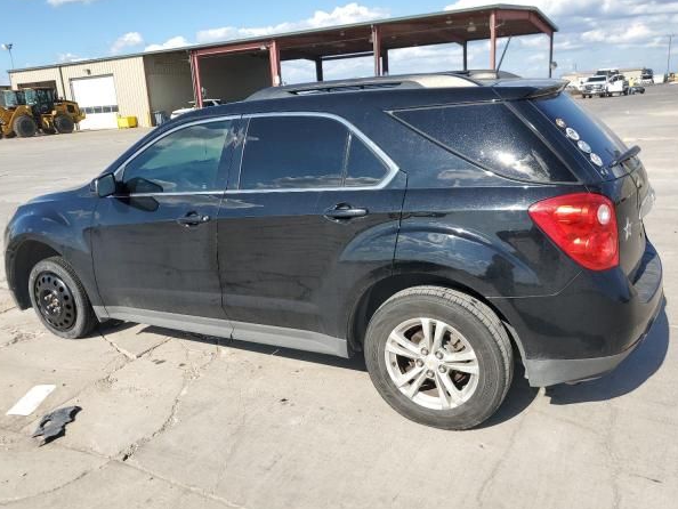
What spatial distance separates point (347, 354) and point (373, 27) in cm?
3322

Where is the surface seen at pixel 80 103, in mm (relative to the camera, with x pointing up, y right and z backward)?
(12226, -20900, -47881)

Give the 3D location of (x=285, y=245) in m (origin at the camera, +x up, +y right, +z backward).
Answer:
(0.05, -0.30, -3.35)

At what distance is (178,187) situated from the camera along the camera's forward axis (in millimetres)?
3837

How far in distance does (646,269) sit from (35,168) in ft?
61.4

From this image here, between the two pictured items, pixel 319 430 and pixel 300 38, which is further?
pixel 300 38

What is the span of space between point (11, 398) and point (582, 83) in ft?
197

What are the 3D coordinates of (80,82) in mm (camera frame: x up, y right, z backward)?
(13724, -20655, -47311)

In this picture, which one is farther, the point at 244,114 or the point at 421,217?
the point at 244,114

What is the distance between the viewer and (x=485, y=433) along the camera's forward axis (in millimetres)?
3065

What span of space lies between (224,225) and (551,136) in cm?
189

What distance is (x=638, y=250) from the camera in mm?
3192

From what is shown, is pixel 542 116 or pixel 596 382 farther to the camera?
pixel 596 382

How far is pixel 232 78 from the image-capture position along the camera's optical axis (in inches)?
2071

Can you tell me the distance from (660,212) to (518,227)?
5739 mm

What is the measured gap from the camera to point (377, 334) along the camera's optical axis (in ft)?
10.3

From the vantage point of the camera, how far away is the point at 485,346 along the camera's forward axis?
9.40 feet

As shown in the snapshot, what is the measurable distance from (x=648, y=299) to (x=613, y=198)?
59 centimetres

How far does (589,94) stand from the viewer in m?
53.8

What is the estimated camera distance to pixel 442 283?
304cm

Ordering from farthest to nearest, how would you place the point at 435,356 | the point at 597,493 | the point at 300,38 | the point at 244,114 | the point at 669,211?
the point at 300,38, the point at 669,211, the point at 244,114, the point at 435,356, the point at 597,493

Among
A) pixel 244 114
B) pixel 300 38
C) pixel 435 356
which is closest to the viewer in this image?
pixel 435 356

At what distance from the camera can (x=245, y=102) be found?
3.71 meters
